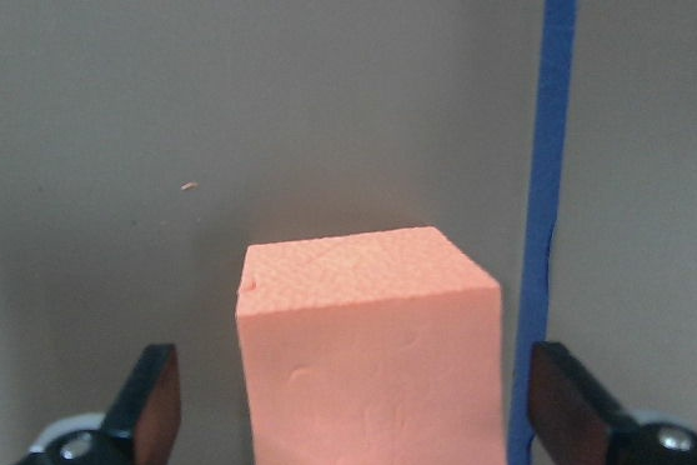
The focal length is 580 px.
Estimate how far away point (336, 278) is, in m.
0.144
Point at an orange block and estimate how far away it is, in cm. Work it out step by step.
Location: (370, 331)
Opposite edges: (246, 382), (499, 372)
Size in pixels = √((499 − 246)² + (382 − 372)²) = 253 px
Actual size ≈ 5.6 cm
Depth = focal length × actual size / size in pixels = 580 × 5.6 / 253 = 12.8 cm
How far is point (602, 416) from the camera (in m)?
0.109
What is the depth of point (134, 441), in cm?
11.1
